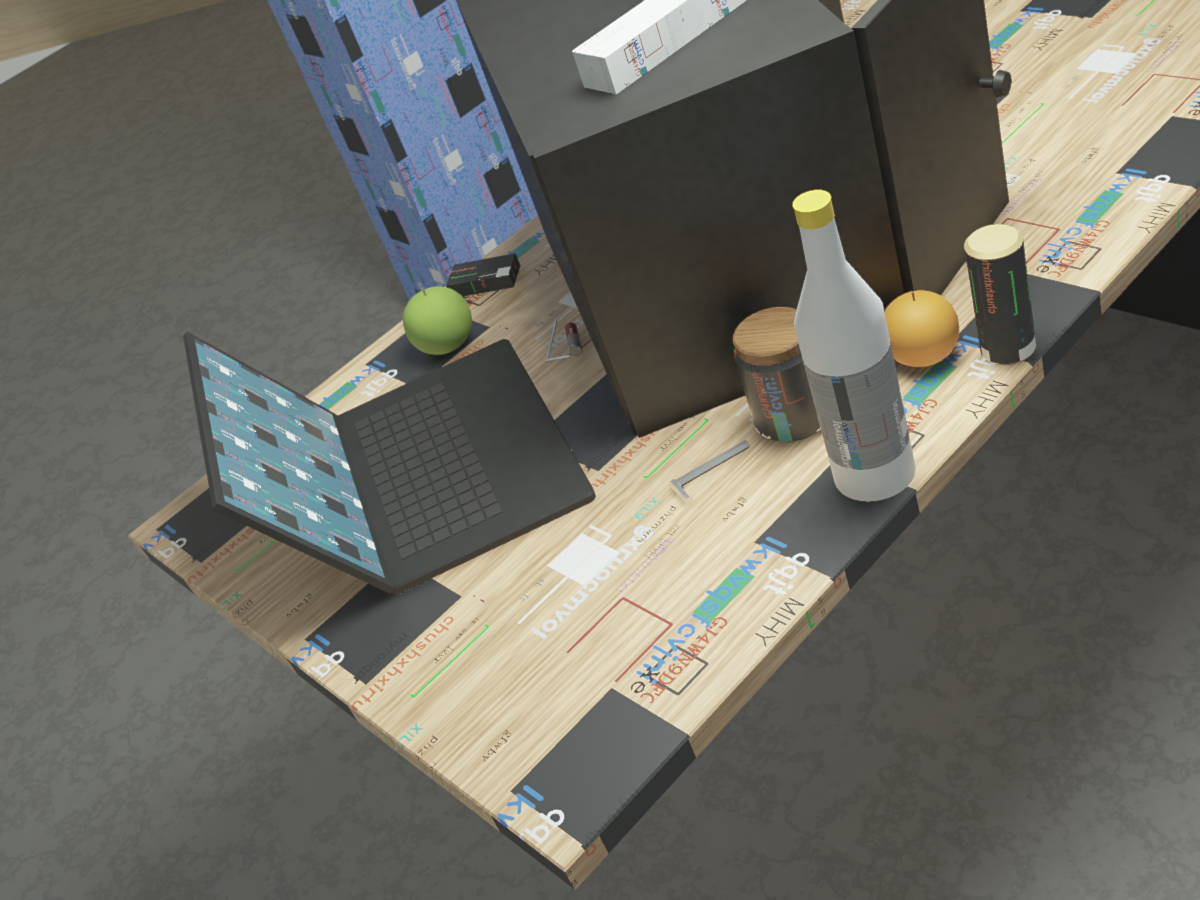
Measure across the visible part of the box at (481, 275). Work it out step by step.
True size: about 9.3 cm
Endpoints: (447, 282), (518, 269)
Apparent size = sqrt((518 - 447)^2 + (282 - 269)^2) = 72 px
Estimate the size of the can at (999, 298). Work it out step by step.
True size: about 13.9 cm
Endpoints: (991, 225), (1008, 364)
Apparent size = sqrt((1008 - 991)^2 + (364 - 225)^2) = 140 px
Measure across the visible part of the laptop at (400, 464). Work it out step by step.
True size: about 37.0 cm
Endpoints: (204, 460), (582, 469)
Apparent size = sqrt((582 - 204)^2 + (469 - 460)^2) = 378 px
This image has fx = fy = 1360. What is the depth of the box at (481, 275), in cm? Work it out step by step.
Depth = focal length * true size / apparent size = 1360 * 9.3 / 72 = 175.7 cm
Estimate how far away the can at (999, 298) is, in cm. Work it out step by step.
Depth = focal length * true size / apparent size = 1360 * 13.9 / 140 = 135.0 cm
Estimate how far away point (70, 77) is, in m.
5.033
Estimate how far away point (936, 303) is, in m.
1.324
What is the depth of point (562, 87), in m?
1.298
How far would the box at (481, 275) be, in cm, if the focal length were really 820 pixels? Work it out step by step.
Depth = focal length * true size / apparent size = 820 * 9.3 / 72 = 105.9 cm
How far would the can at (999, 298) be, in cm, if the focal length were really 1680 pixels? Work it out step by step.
Depth = focal length * true size / apparent size = 1680 * 13.9 / 140 = 166.8 cm
